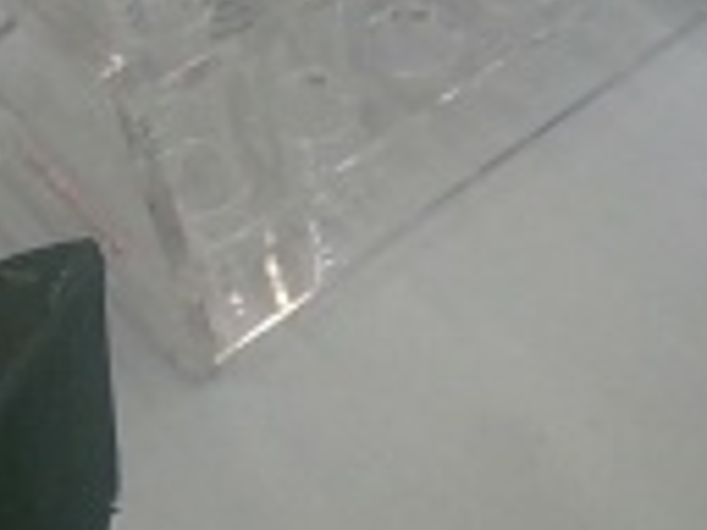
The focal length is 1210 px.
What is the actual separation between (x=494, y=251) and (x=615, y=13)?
0.071 meters

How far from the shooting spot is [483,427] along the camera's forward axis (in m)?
0.208

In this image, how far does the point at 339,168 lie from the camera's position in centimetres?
21.5

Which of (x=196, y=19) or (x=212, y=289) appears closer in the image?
(x=196, y=19)

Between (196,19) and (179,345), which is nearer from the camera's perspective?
(196,19)

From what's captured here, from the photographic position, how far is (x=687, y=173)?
9.43 inches

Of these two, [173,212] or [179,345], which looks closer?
[173,212]

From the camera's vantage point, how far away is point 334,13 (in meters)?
0.184

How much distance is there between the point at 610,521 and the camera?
19.5 centimetres

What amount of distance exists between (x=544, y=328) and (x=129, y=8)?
9.4 centimetres

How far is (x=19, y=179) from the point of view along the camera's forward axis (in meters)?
0.250

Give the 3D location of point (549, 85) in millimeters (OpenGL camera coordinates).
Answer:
(41, 37, -255)

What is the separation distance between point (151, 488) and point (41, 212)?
69mm

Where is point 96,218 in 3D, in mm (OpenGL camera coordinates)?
(-47, 8, -223)

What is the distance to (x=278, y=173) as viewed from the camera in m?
0.200

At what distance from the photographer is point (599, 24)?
0.873 ft

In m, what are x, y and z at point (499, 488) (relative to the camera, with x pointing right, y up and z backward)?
(0.025, -0.038, -0.200)

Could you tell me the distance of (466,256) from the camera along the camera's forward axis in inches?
9.06

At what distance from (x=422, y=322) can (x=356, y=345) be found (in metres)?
0.013

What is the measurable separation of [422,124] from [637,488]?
76 mm

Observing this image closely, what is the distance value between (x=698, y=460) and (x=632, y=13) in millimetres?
110
